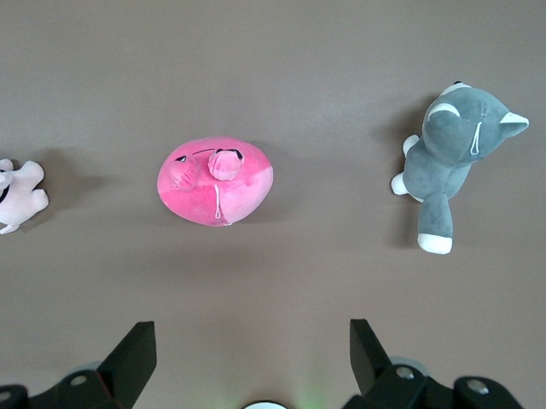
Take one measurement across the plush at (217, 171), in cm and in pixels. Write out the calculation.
Physical span: about 14.9 cm
Endpoints: (200, 224), (229, 137)
Span in pixels = sqrt((229 - 200)^2 + (224 - 137)^2) = 92 px
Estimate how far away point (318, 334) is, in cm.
67.8
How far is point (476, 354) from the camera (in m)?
0.68
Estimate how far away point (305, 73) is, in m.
0.60
